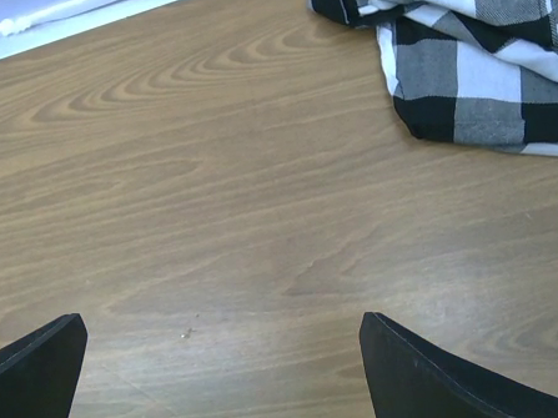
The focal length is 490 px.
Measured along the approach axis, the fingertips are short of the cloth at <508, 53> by 20.9 cm.
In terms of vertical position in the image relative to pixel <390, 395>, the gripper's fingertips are further up.
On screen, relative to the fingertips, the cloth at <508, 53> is higher.
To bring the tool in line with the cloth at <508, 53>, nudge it right.
